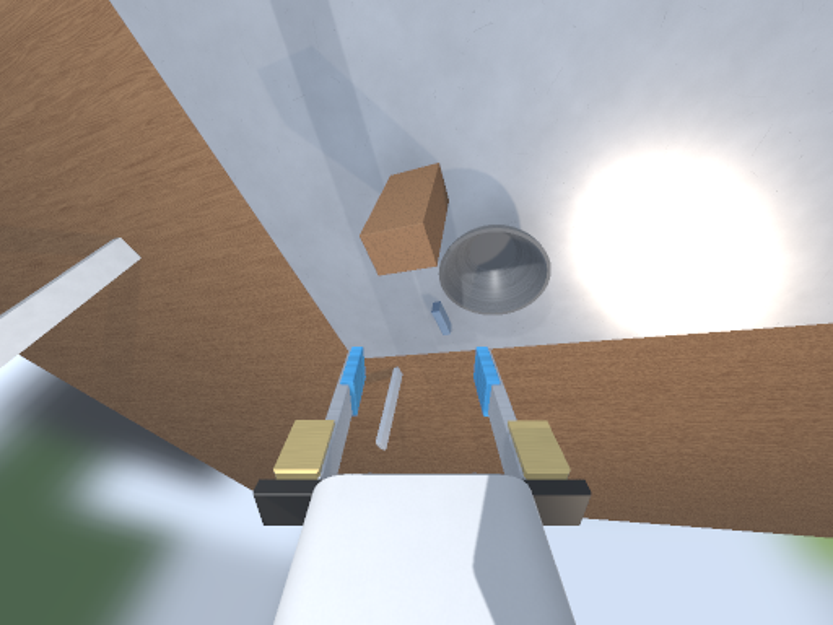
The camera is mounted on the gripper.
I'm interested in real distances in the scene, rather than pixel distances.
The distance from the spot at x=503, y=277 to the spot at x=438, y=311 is 11cm.
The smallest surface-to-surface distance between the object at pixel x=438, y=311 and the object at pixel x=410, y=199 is 15cm.
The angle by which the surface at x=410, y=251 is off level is 0°.
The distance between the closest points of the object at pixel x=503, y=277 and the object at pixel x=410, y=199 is 2cm.
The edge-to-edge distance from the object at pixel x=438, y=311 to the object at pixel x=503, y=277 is 6cm.
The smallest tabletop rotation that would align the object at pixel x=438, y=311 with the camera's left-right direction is 67°.
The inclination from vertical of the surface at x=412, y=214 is 0°.
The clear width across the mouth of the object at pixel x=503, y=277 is 12cm.
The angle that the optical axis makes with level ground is 44°.
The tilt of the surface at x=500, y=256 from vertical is 89°.
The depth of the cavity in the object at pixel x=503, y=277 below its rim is 5cm.
